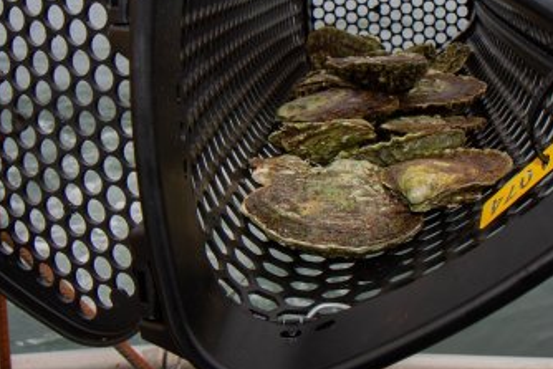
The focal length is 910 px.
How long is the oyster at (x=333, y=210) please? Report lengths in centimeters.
12.1 centimeters

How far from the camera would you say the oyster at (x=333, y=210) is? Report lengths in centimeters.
61.9 centimeters

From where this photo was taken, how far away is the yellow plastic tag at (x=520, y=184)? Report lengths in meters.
0.470 meters

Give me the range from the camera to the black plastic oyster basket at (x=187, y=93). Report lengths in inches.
20.4 inches

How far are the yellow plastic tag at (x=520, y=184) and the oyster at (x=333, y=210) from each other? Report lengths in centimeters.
17.9 centimeters

